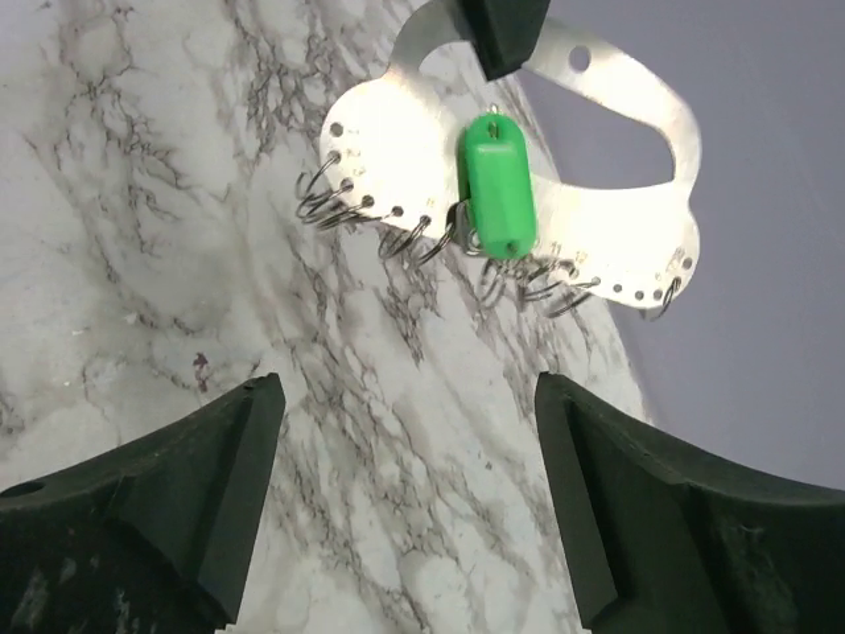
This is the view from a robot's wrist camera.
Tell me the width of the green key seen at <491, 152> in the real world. Close to 0.023m.
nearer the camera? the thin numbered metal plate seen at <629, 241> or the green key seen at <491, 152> The green key is closer.
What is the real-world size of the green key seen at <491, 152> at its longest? I'd put the green key seen at <491, 152> at 0.048m.
